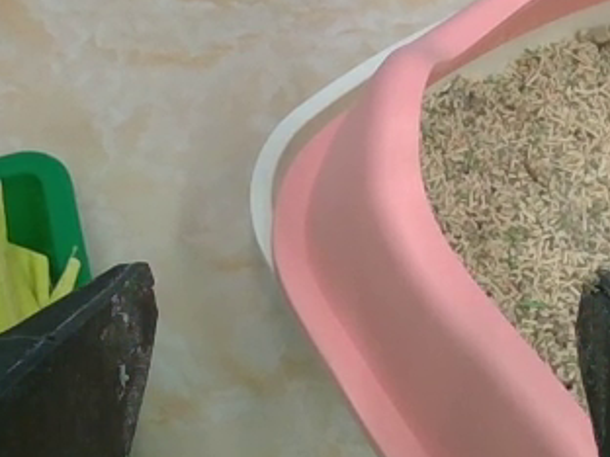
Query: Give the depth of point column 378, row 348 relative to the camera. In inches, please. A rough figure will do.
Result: ~11 inches
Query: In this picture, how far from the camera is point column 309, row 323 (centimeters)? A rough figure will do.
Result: ~29 centimeters
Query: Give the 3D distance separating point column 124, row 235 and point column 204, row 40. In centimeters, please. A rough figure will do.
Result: ~13 centimeters
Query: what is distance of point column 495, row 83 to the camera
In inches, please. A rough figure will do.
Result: ~16 inches
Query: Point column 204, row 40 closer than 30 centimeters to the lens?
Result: No
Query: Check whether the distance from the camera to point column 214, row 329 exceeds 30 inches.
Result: No
